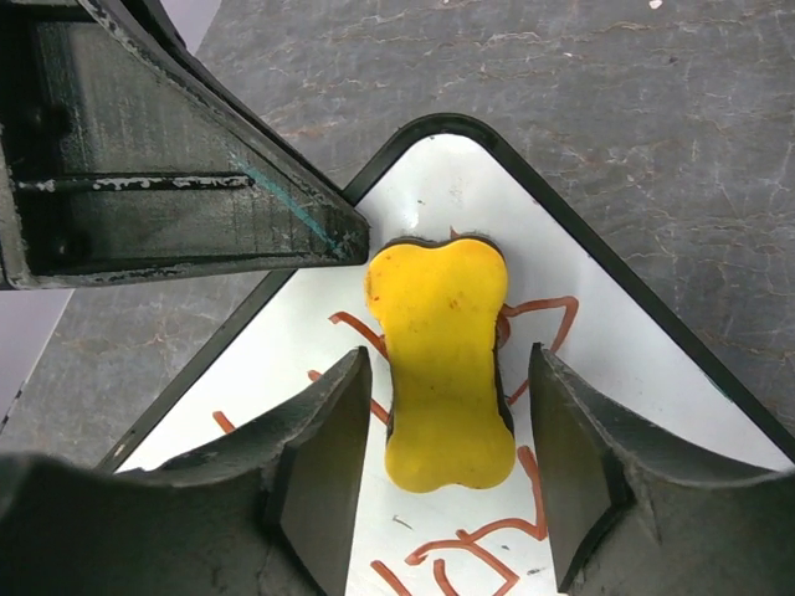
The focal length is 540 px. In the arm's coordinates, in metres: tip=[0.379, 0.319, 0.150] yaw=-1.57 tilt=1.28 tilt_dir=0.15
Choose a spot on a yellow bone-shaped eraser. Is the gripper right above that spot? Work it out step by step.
Yellow bone-shaped eraser: at (441, 361)
Spot straight below the gripper: (450, 360)
Error right in the picture ≈ 0.000 m
Error up in the picture ≈ -0.002 m
Picture right, in the arm's axes = (cos(yaw), sin(yaw)) = (cos(-1.57), sin(-1.57)) = (0.001, -1.000)
Picture up, in the arm's axes = (-sin(yaw), cos(yaw)) = (1.000, 0.001)
Move = error right · picture right + error up · picture up = 0.000 · (0.001, -1.000) + (-0.002) · (1.000, 0.001) = (-0.002, 0.000) m
Target = tip + move = (0.379, 0.319) + (-0.002, 0.000) = (0.377, 0.319) m
Length of the move = √((-0.002)² + 0.000²) = 0.002 m
Lined up (within 0.02 m)? 0.002 < 0.02, so yes
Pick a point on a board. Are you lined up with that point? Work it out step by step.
Board: at (627, 335)
Spot straight below the gripper: (450, 360)
Error right in the picture ≈ 0.043 m
Error up in the picture ≈ 0.009 m
Picture right, in the arm's axes = (cos(yaw), sin(yaw)) = (cos(-1.57), sin(-1.57)) = (0.001, -1.000)
Picture up, in the arm's axes = (-sin(yaw), cos(yaw)) = (1.000, 0.001)
Move = error right · picture right + error up · picture up = 0.043 · (0.001, -1.000) + 0.009 · (1.000, 0.001) = (0.009, -0.043) m
Target = tip + move = (0.379, 0.319) + (0.009, -0.043) = (0.388, 0.276) m
Length of the move = √(0.009² + (-0.043)²) = 0.044 m
Lined up (within 0.02 m)? 0.044 ≥ 0.02, so no
